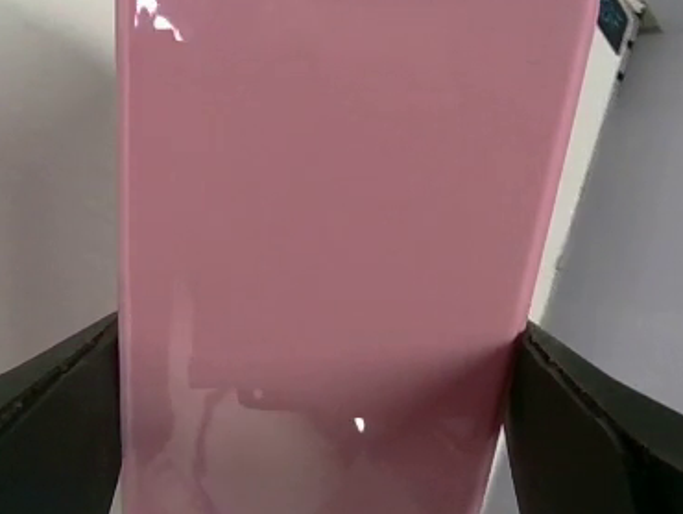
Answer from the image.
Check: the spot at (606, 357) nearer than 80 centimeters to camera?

yes

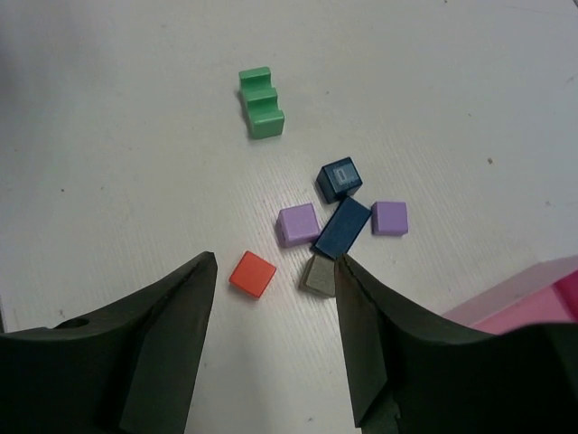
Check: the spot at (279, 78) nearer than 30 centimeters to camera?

no

